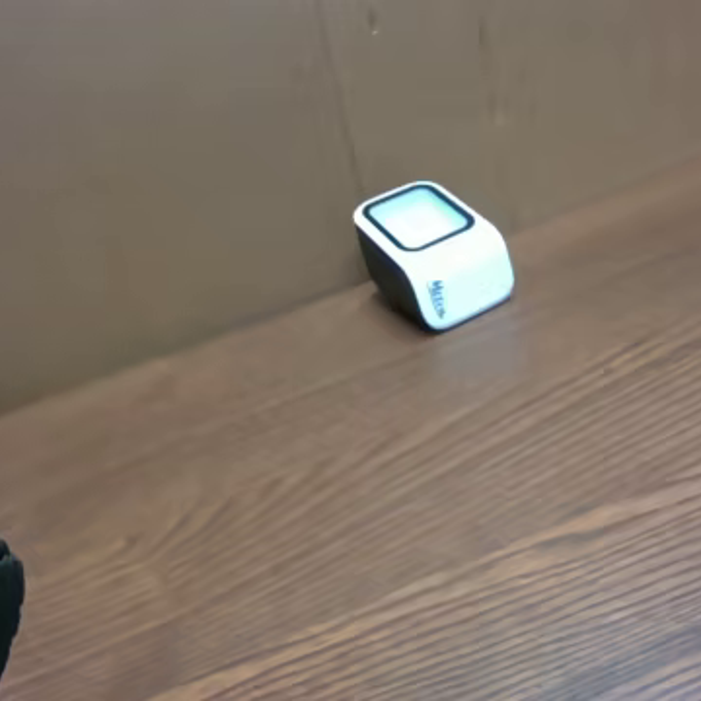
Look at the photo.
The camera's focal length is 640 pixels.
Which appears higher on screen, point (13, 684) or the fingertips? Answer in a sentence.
The fingertips are higher in the photo.
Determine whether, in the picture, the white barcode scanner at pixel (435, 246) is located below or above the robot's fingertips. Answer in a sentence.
The white barcode scanner at pixel (435, 246) appears above the robot's fingertips in the picture.
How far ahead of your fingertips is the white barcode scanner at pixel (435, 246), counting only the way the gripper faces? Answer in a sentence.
Looking down the gripper's axis, the fingertips are behind the white barcode scanner at pixel (435, 246) by 42 centimetres.
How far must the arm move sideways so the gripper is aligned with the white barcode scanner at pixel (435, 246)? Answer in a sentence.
The lateral move that lines the hand up with the white barcode scanner at pixel (435, 246) is 6 centimetres to the right.
